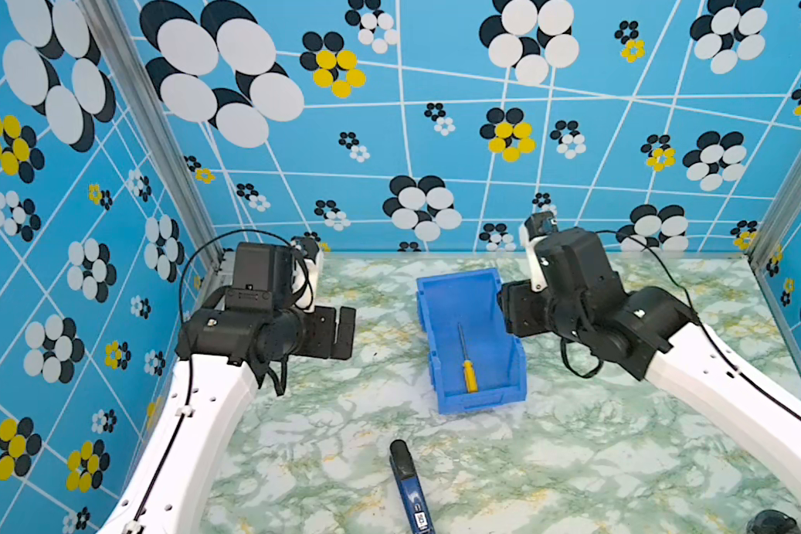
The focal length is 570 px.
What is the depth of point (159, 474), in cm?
44.3
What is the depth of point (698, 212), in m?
1.179
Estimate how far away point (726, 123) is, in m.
1.012
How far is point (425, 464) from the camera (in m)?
0.927
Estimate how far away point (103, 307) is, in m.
0.910
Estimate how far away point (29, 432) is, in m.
0.746
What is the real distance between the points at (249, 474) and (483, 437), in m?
0.389
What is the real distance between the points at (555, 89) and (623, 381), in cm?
53.0
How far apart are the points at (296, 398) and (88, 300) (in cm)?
35.8
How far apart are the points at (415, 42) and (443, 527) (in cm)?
76.8
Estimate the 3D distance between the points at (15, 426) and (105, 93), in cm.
51.7
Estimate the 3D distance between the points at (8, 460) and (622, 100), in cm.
104.9
